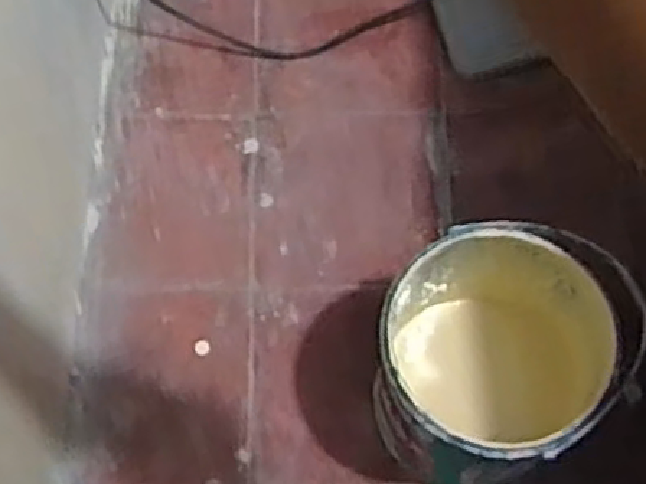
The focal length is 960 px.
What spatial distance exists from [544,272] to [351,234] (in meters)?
0.231

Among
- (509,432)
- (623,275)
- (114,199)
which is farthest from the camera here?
(114,199)

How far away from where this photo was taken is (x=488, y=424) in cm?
88.4

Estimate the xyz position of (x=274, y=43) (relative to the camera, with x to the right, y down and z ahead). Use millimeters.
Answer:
(-53, -219, 1063)

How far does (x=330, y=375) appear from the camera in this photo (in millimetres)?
907

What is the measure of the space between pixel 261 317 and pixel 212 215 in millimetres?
121

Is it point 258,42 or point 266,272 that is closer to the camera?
point 266,272

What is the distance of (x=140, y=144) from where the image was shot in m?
1.008

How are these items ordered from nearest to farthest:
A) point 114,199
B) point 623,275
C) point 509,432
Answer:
point 623,275, point 509,432, point 114,199

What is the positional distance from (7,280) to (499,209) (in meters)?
0.485

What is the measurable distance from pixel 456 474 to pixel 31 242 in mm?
404

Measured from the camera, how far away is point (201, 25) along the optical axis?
42.06 inches

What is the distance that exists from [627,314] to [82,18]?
62.1 centimetres

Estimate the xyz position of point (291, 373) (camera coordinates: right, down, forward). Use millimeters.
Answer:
(-29, 125, 909)

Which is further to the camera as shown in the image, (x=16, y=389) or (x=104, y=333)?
(x=104, y=333)

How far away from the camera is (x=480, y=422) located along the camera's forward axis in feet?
2.900

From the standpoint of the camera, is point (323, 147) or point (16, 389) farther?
point (323, 147)

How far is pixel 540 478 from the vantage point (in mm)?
892

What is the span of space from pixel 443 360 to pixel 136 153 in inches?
15.17

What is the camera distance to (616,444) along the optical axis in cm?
90.1

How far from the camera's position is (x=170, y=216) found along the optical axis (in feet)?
3.202

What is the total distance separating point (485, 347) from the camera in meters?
0.875

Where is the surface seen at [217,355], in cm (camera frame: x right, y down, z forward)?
(-10.1, 10.8, 91.8)
